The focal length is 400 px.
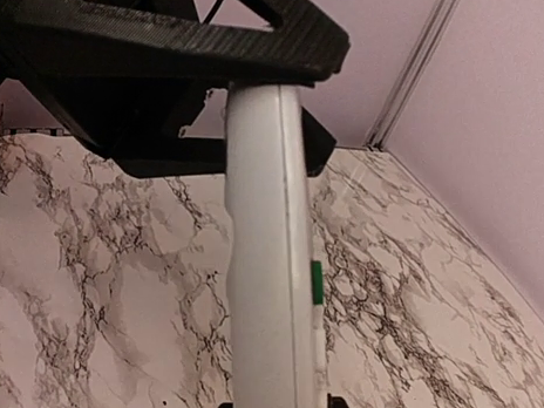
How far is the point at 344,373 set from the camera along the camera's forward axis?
1.139 ft

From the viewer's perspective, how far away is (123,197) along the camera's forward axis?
42.8 centimetres

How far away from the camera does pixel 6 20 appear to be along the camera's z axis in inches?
2.90

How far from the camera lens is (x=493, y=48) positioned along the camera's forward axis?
0.632m

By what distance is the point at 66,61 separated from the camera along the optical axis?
82mm

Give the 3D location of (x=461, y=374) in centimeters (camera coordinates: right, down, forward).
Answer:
(21.2, 18.9, 39.0)

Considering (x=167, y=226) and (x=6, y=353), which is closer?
(x=6, y=353)

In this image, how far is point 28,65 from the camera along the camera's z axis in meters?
0.088

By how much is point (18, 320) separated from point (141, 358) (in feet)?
0.348

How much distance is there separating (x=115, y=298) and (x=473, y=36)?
0.741 meters

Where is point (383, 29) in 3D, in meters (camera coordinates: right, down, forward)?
(0.213, -0.332, 0.704)

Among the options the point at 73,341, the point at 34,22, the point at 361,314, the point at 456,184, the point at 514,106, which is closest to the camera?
the point at 34,22

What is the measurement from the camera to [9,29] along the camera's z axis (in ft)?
0.246

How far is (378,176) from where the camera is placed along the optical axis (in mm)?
696

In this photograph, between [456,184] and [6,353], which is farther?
[456,184]

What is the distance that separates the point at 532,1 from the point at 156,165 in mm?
736

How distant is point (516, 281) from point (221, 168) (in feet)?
2.149

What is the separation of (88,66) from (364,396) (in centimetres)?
34.6

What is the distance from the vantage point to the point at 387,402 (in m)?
0.334

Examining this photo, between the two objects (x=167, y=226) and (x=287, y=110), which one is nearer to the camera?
(x=287, y=110)

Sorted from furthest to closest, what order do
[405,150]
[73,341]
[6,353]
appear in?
[405,150]
[73,341]
[6,353]

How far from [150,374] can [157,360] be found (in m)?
0.015

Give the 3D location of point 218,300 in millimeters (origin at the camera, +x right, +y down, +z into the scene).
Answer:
(-50, 89, 366)
